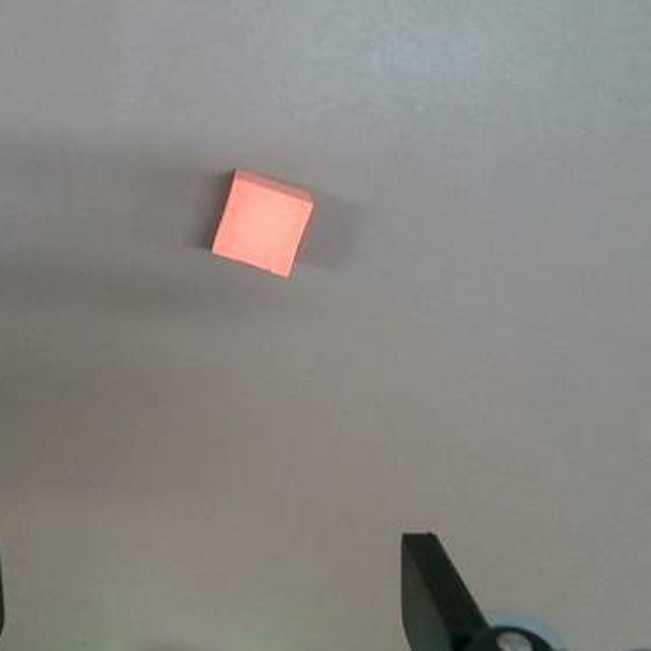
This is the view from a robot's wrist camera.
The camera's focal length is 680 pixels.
The orange block closer than 680 mm to the fingertips? Yes
